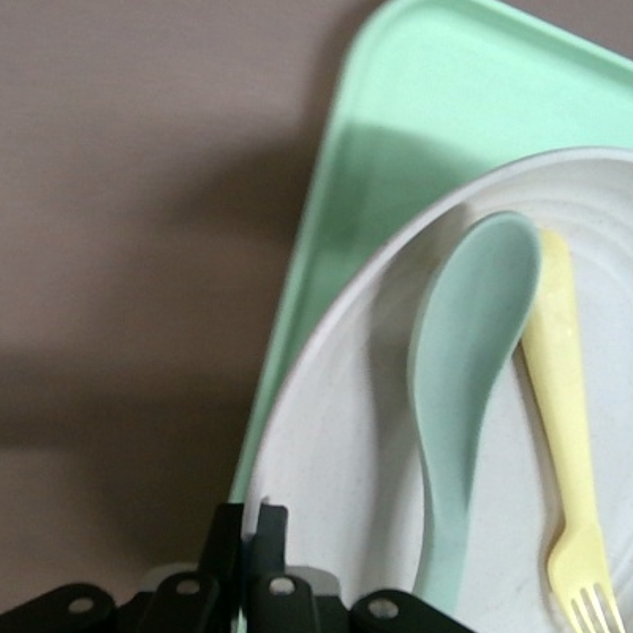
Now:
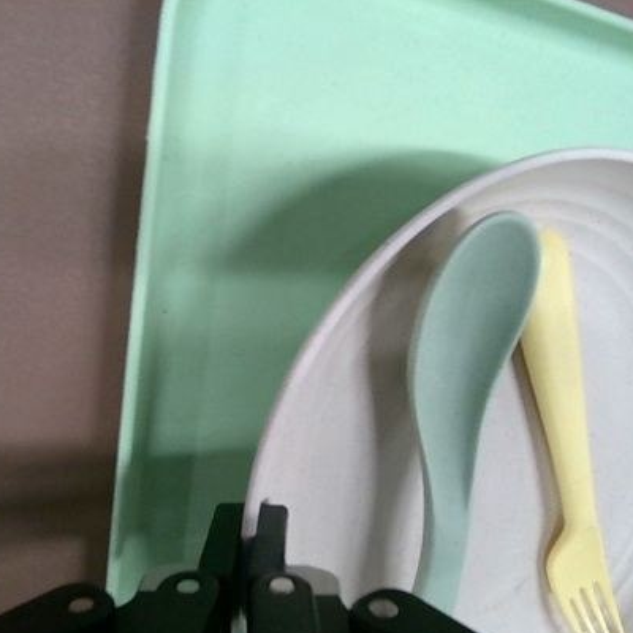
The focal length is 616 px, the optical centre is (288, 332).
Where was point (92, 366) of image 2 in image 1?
[250, 319]
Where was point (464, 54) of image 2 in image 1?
[562, 104]
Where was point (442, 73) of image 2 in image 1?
[543, 118]
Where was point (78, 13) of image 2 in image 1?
[285, 51]
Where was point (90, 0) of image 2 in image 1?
[295, 42]
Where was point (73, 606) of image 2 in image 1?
on the gripper
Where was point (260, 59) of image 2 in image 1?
[410, 97]
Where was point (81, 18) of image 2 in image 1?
[287, 55]
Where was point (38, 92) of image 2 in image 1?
[248, 108]
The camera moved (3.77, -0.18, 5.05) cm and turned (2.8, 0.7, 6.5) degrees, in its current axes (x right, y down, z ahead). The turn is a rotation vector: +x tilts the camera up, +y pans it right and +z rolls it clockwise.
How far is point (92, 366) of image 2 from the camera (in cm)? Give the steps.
In image 1: (250, 319)
Lens distortion: small
Without the rotation = (250, 319) rotated by (-2.8, -0.7, -6.5) degrees = (243, 354)
Parallax in x = 243 − 92 = 151 px
Pixels from centre = 243 − 288 = -45 px
Depth = (focal length × move right − pixels from centre × move ahead) / parallax = (616 × 3.77 − (-45) × 5.05) / 151 = (2322.32 − (-227.25)) / 151 = 2549.57 / 151 = 16.9 cm
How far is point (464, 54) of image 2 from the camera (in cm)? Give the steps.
In image 1: (562, 104)
Lens distortion: small
Without the rotation = (562, 104) rotated by (-2.8, -0.7, -6.5) degrees = (523, 110)
Parallax in x = 523 − 464 = 59 px
Pixels from centre = 523 − 288 = 235 px
Depth = (focal length × move right − pixels from centre × move ahead) / parallax = (616 × 3.77 − 235 × 5.05) / 59 = (2322.32 − 1186.75) / 59 = 1135.57 / 59 = 19.2 cm
